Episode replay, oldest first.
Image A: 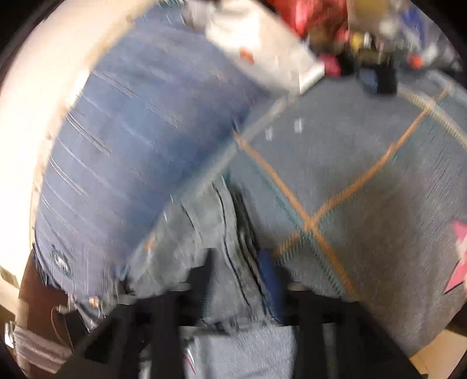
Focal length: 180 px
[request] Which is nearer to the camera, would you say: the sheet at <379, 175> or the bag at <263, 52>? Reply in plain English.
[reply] Between the sheet at <379, 175> and the bag at <263, 52>, the one closer to the camera is the sheet.
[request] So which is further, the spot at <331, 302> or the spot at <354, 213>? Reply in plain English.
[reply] Measured from the camera, the farther of the spot at <331, 302> and the spot at <354, 213> is the spot at <354, 213>.
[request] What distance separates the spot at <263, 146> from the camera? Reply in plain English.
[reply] The spot at <263, 146> is at a depth of 25.7 cm.
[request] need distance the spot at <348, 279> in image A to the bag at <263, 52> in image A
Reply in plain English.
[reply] The distance separating the spot at <348, 279> in image A and the bag at <263, 52> in image A is roughly 33.2 cm.
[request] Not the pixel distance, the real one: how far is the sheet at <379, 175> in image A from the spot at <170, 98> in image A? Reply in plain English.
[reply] A string stretched from the sheet at <379, 175> in image A to the spot at <170, 98> in image A would measure 42.1 cm.
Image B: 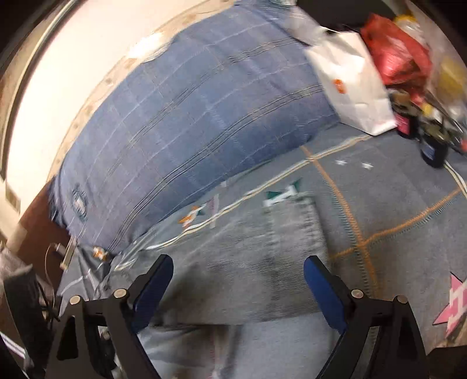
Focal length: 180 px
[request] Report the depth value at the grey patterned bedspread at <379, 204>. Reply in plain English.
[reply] In this image, the depth of the grey patterned bedspread at <379, 204> is roughly 19.1 cm.
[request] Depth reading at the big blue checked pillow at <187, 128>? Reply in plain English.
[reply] The big blue checked pillow at <187, 128> sits 42.0 cm from the camera.
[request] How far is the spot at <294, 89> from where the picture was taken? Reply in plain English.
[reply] The spot at <294, 89> appears at a camera distance of 36.3 cm.
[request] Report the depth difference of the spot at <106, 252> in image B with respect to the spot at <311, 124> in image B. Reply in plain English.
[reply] The spot at <106, 252> in image B is more remote from the camera than the spot at <311, 124> in image B by 20.0 cm.
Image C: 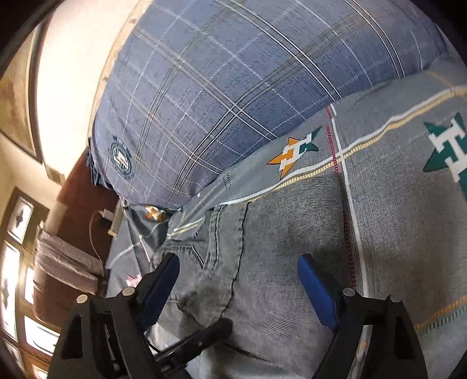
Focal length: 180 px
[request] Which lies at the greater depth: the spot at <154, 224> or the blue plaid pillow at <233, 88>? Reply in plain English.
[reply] Of the spot at <154, 224> and the blue plaid pillow at <233, 88>, the more distant from the viewpoint is the spot at <154, 224>.
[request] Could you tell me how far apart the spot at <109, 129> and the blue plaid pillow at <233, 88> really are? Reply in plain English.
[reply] Between the spot at <109, 129> and the blue plaid pillow at <233, 88>, the distance is 42.9 cm.
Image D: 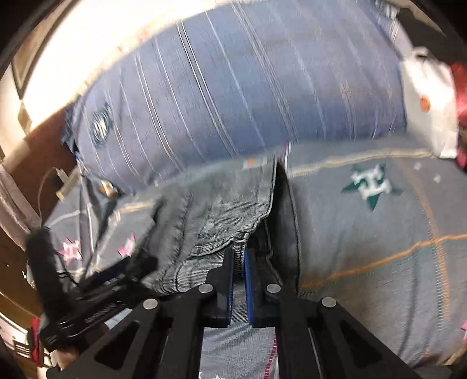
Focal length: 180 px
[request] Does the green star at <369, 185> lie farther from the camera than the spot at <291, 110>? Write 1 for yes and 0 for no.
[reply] 0
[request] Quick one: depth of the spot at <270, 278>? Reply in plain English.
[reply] The estimated depth of the spot at <270, 278> from the camera is 8.5 cm.
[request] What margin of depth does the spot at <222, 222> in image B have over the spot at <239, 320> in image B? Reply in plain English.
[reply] The distance from the camera to the spot at <222, 222> in image B minus the distance to the spot at <239, 320> in image B comes out to 17.5 cm.
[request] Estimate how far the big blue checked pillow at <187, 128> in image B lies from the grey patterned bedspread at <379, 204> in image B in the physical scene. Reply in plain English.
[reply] Measured point to point, the grey patterned bedspread at <379, 204> in image B and the big blue checked pillow at <187, 128> in image B are 44.4 cm apart.
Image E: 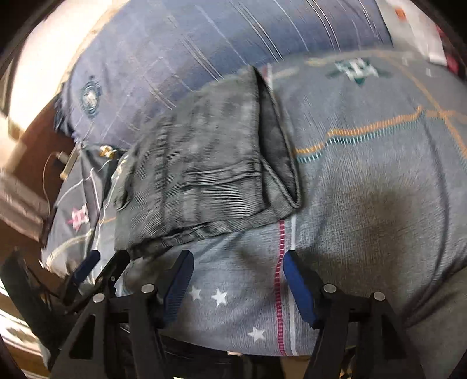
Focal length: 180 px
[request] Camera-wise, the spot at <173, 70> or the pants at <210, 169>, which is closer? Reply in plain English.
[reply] Comparing the spot at <173, 70> with the pants at <210, 169>, the nearer to the camera is the pants at <210, 169>.
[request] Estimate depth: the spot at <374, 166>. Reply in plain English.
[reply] The estimated depth of the spot at <374, 166> from the camera is 11.9 cm.
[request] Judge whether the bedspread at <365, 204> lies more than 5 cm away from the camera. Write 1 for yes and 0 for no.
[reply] 1
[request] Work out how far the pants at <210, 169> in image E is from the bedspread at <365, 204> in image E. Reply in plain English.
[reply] Taking depth into account, the pants at <210, 169> in image E and the bedspread at <365, 204> in image E are 13.1 cm apart.
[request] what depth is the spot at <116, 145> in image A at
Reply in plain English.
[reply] The depth of the spot at <116, 145> in image A is 36.2 cm.
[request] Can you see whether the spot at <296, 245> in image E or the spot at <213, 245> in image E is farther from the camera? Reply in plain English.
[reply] In terms of distance to the camera, between the spot at <296, 245> in image E and the spot at <213, 245> in image E the larger belongs to the spot at <213, 245> in image E.
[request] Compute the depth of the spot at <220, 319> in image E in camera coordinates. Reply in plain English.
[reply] The z-distance from the camera to the spot at <220, 319> in image E is 14.9 cm.
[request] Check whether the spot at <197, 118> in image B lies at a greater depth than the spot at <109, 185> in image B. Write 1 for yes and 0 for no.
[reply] 0
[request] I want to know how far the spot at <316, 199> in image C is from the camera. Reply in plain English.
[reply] Judging by eye, the spot at <316, 199> in image C is 17.2 cm from the camera.
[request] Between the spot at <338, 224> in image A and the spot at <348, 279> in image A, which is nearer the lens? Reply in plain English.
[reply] Comparing the spot at <348, 279> in image A and the spot at <338, 224> in image A, the smaller distance from the camera belongs to the spot at <348, 279> in image A.
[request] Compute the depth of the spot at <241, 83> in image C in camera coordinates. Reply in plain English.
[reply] The picture puts the spot at <241, 83> in image C at a depth of 26.8 cm.
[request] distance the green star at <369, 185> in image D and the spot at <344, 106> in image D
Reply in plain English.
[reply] The 3D distance between the green star at <369, 185> in image D and the spot at <344, 106> in image D comes to 22.4 cm.
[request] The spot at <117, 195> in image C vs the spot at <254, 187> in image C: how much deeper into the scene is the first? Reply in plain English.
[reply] The range offset of the spot at <117, 195> in image C beyond the spot at <254, 187> in image C is 45.1 cm.
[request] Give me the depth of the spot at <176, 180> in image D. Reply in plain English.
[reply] The range from the camera to the spot at <176, 180> in image D is 45.4 cm.
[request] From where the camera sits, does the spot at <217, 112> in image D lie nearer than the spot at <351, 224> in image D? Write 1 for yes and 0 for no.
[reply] 0
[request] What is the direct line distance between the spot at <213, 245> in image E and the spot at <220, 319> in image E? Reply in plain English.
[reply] The vector from the spot at <213, 245> in image E to the spot at <220, 319> in image E has a length of 7.5 cm.
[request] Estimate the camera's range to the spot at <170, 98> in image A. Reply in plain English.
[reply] Relative to the camera, the spot at <170, 98> in image A sits at a depth of 34.2 cm.
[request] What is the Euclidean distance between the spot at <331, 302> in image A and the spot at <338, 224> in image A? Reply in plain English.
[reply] A string stretched from the spot at <331, 302> in image A to the spot at <338, 224> in image A would measure 9.3 cm.
